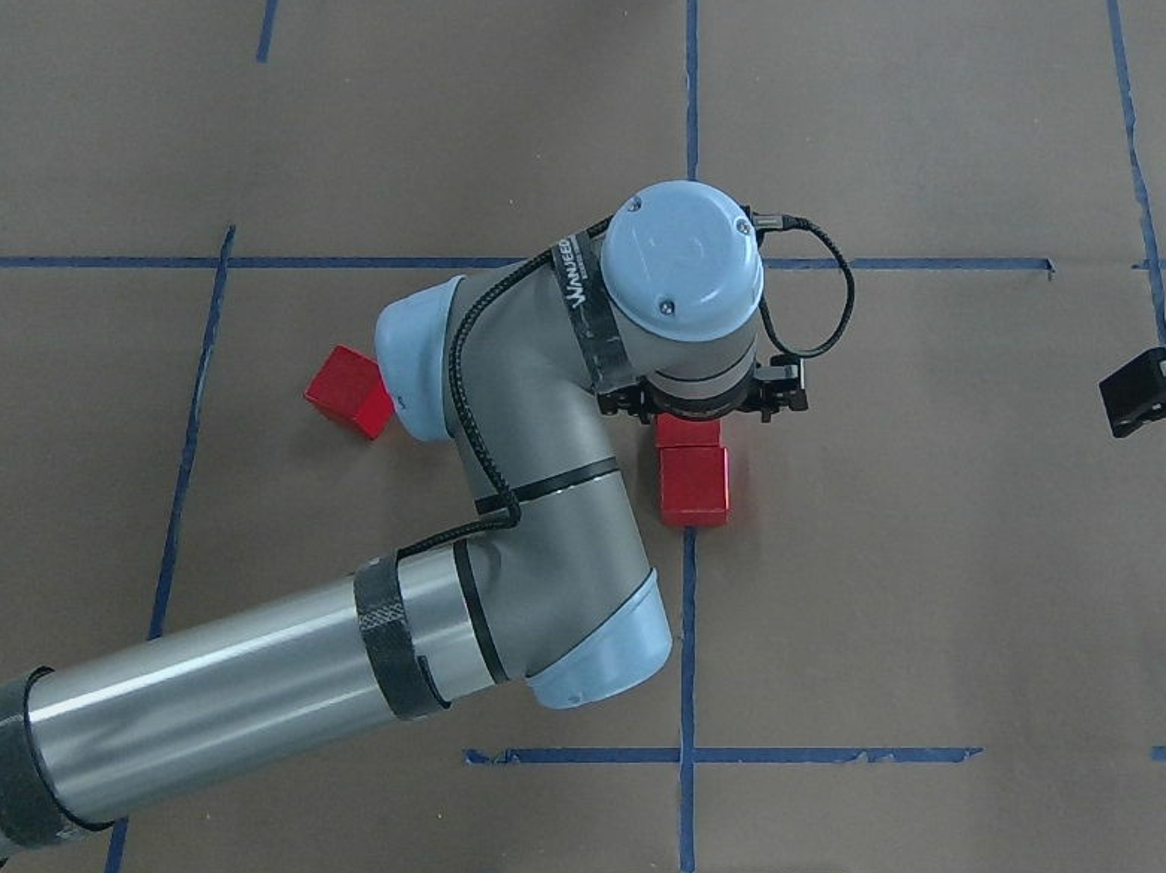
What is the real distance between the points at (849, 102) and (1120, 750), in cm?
59.1
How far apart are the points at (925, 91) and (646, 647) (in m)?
0.647
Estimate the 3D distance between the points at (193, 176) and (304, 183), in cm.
10.1
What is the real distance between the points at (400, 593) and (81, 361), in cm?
53.6
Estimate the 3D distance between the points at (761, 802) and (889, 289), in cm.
42.4
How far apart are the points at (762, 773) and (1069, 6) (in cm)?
75.0
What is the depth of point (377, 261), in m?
0.897
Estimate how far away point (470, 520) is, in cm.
82.0
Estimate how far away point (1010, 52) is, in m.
0.980
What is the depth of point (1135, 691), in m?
0.776
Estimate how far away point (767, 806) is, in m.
0.740
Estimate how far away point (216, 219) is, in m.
0.904
